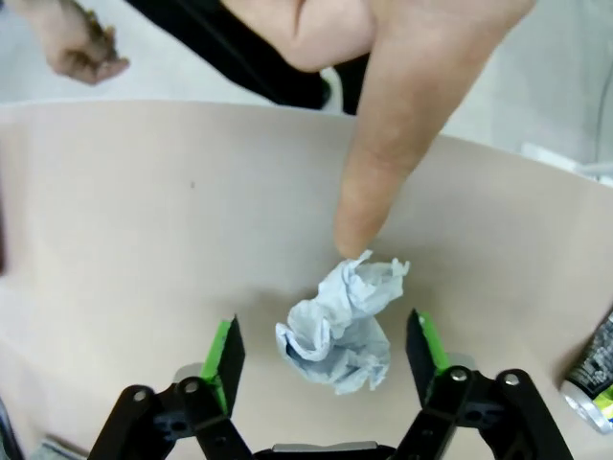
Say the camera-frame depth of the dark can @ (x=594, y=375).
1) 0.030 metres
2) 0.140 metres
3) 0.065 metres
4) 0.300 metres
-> 2)
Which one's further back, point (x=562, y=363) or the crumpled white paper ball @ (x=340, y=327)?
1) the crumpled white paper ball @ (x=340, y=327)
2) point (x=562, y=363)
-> 2)
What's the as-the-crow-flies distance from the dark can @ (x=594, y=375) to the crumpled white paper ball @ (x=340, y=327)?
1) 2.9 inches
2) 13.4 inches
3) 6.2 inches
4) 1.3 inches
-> 3)
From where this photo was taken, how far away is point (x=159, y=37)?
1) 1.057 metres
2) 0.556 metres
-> 1)
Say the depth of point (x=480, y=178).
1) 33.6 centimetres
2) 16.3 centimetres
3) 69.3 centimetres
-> 2)
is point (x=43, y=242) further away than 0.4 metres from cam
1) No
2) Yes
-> 1)
